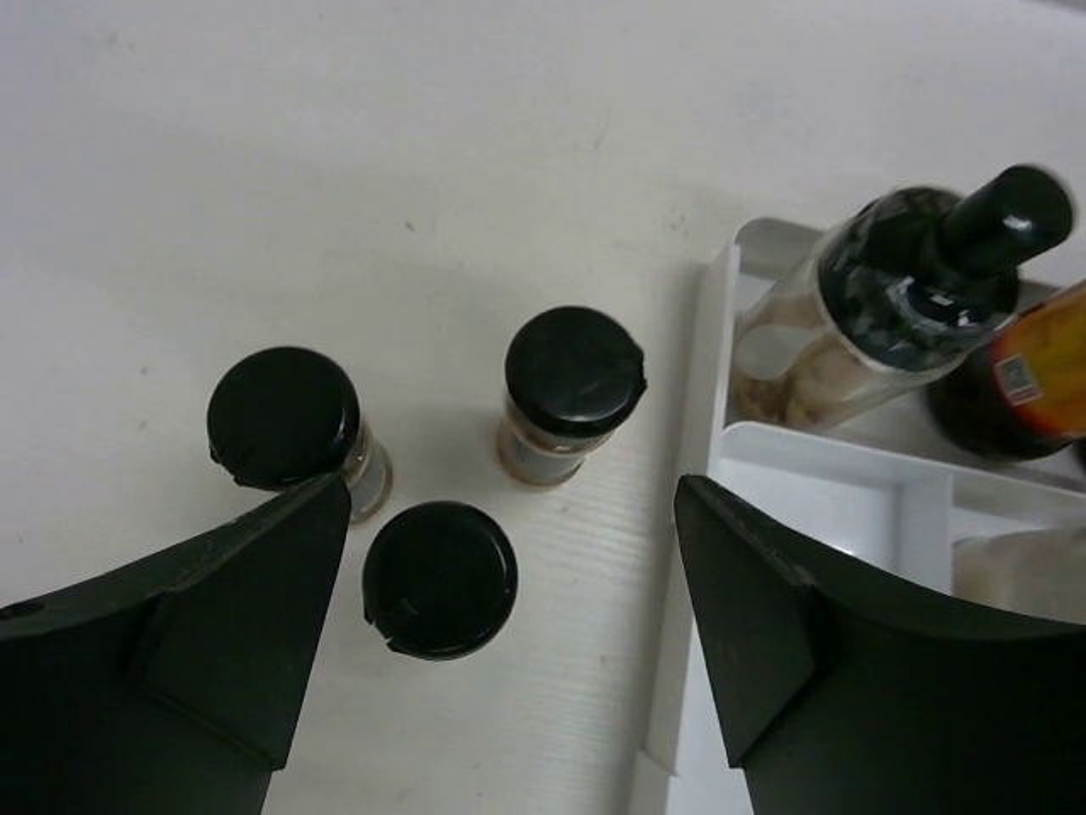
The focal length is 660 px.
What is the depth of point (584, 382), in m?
0.191
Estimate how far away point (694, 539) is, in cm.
13.4
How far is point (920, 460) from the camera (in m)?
0.265
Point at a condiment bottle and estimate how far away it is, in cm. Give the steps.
Pixel: (906, 287)
Opposite edges: (850, 221), (947, 370)
Size in the image = √((947 - 850)² + (370 - 221)²) = 178 px
True size ≈ 5.8 cm
Depth = focal length × true size / size in the image = 660 × 5.8 / 178 = 21.5 cm
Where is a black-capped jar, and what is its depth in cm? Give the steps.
Pixel: (574, 365)
Opposite edges: (509, 346), (606, 438)
Size in the image = √((606 - 509)² + (438 - 346)²) = 134 px
True size ≈ 3.9 cm
Depth = focal length × true size / size in the image = 660 × 3.9 / 134 = 19.2 cm
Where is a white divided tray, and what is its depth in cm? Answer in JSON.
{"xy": [879, 491], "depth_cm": 29.7}
